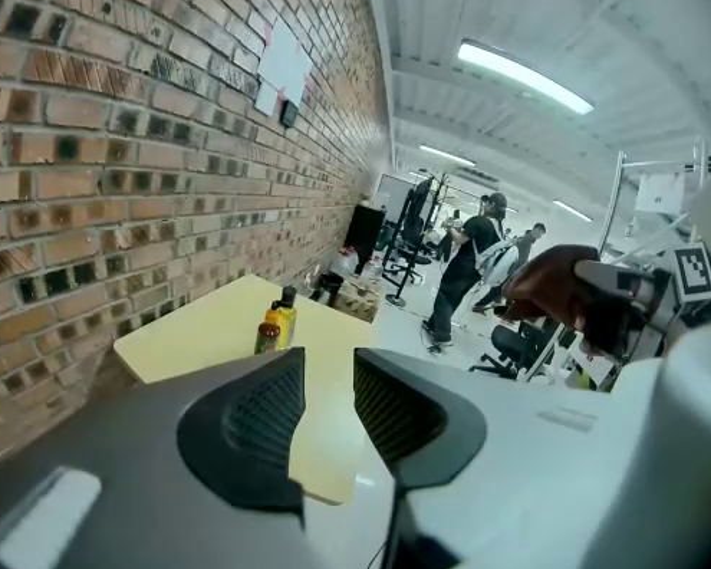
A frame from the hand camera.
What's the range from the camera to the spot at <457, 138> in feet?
10.9
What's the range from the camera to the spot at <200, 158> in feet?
1.3
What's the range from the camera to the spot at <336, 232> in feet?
7.3
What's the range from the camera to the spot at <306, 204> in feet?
3.9
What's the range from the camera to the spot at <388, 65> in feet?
5.1
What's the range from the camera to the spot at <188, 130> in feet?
1.1
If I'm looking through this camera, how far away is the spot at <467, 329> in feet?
9.2
